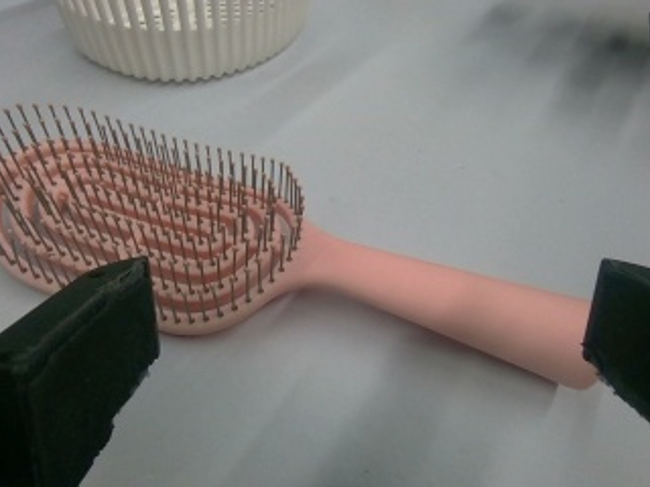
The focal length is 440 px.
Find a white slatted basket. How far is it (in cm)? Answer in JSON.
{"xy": [159, 39], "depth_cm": 21.6}
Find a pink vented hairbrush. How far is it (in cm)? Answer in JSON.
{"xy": [92, 191], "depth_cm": 17.6}
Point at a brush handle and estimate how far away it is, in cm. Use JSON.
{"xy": [521, 321], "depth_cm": 14.4}
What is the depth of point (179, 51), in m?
0.223
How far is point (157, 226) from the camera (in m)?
0.171
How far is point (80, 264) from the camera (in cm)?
15.6
